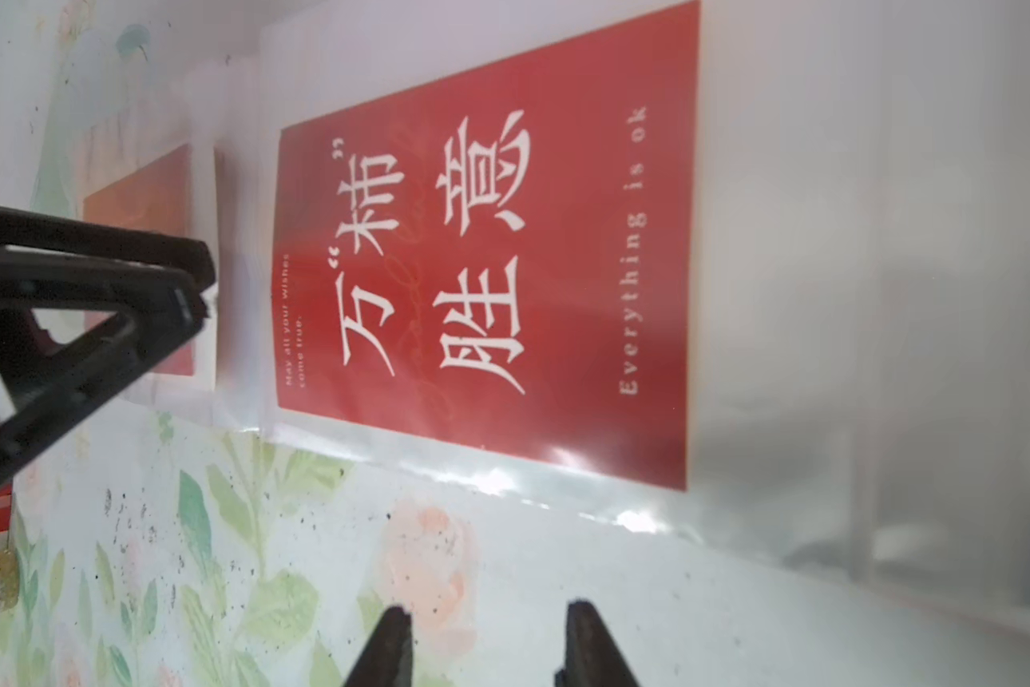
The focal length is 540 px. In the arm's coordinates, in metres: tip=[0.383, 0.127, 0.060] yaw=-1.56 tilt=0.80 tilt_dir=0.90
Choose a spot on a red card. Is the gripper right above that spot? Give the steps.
Red card: at (480, 290)
Spot straight below the gripper: (612, 541)
Gap right in the picture ≈ -0.033 m
Gap up in the picture ≈ 0.058 m
Picture right, in the arm's axes = (cos(yaw), sin(yaw)) = (cos(-1.56), sin(-1.56)) = (0.011, -1.000)
Picture up, in the arm's axes = (-sin(yaw), cos(yaw)) = (1.000, 0.011)
Move = gap right × picture right + gap up × picture up = -0.033 × (0.011, -1.000) + 0.058 × (1.000, 0.011) = (0.058, 0.034) m
New position = tip + move = (0.383, 0.127) + (0.058, 0.034) = (0.441, 0.161) m
Distance to move = √(0.058² + 0.034²) = 0.067 m
Lined up (within 0.02 m)? 0.067 ≥ 0.02, so no
